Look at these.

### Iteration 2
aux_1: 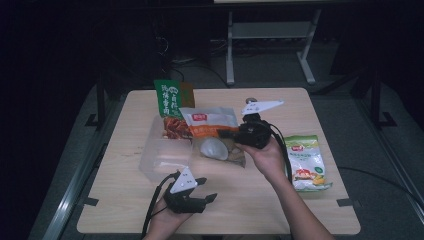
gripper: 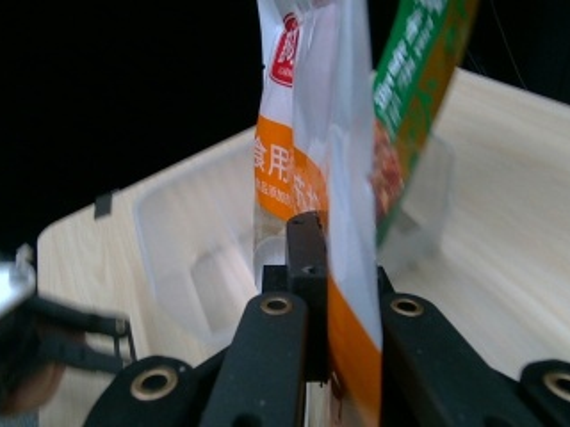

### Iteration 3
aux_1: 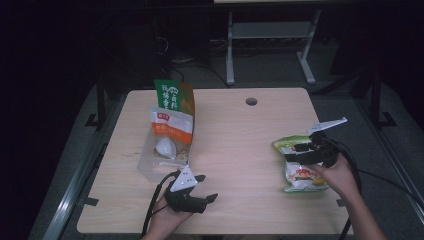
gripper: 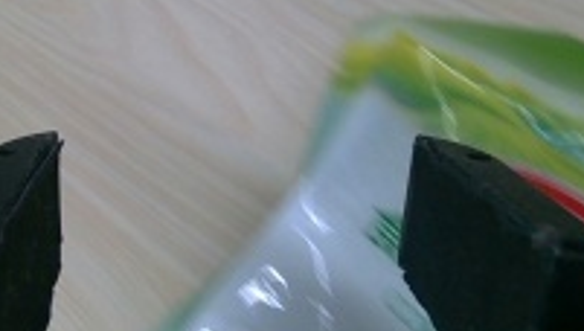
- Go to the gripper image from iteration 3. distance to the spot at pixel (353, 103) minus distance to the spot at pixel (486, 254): 12.2 centimetres
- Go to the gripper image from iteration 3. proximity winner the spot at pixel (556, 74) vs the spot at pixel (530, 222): the spot at pixel (530, 222)
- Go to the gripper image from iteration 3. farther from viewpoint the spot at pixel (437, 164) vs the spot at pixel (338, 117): the spot at pixel (338, 117)
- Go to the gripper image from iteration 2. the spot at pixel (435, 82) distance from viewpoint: 25.2 centimetres
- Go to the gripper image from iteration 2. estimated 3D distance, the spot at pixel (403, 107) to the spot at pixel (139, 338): 28.6 centimetres
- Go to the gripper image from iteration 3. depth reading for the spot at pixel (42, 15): 23.0 centimetres
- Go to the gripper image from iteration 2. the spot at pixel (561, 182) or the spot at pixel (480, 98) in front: the spot at pixel (561, 182)
